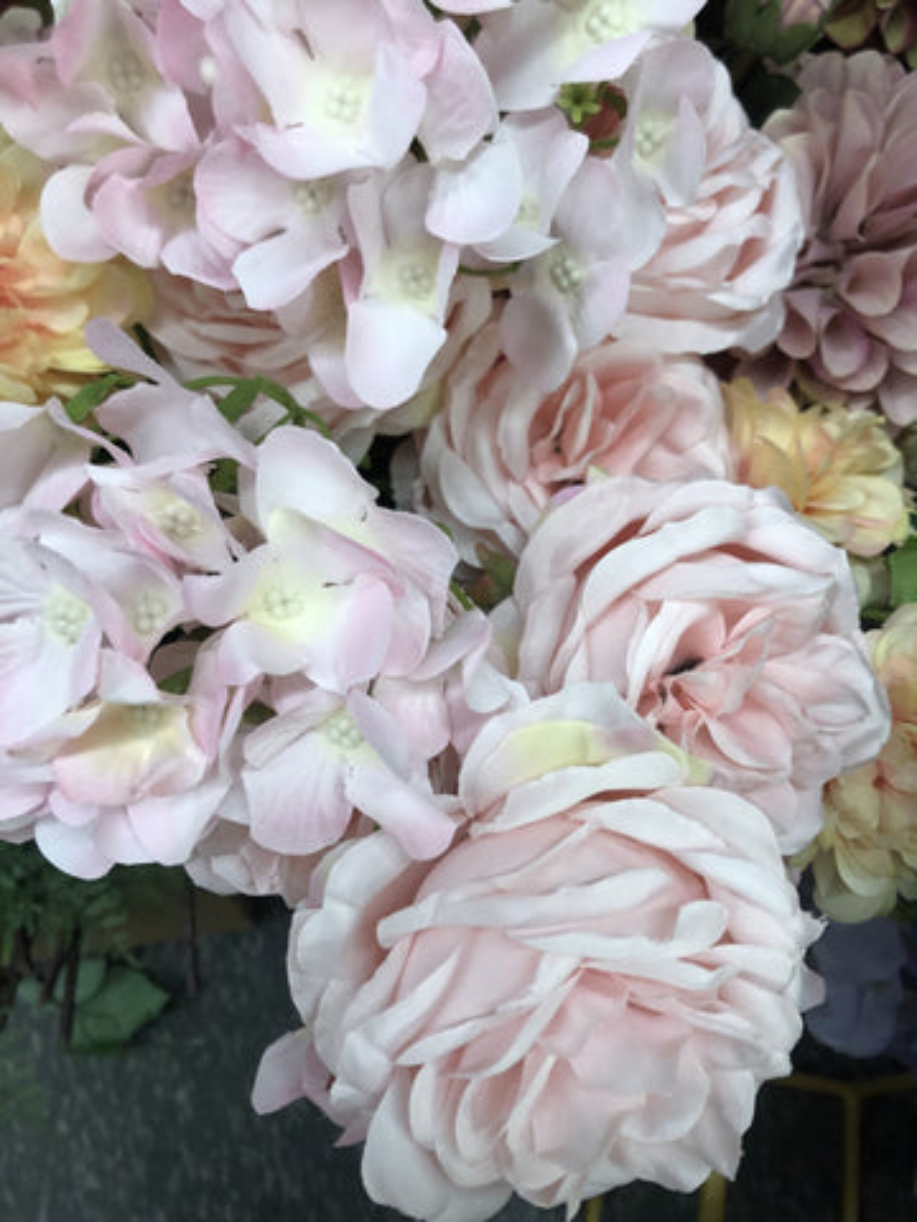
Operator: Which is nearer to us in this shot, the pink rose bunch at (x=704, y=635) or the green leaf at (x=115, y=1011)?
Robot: the pink rose bunch
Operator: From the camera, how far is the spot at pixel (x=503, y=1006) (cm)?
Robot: about 45.4 centimeters
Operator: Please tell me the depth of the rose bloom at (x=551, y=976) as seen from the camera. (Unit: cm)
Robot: about 45.6 centimeters
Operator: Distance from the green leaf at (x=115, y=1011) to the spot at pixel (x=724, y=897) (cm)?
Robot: about 34.2 centimeters
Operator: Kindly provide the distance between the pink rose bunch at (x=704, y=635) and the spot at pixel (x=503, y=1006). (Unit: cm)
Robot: about 9.1 centimeters
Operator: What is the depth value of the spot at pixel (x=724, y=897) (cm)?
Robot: about 47.2 centimeters
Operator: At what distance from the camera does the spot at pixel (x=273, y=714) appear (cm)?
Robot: about 49.3 centimeters
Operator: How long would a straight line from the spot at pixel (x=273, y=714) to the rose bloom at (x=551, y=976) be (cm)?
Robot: about 8.3 centimeters
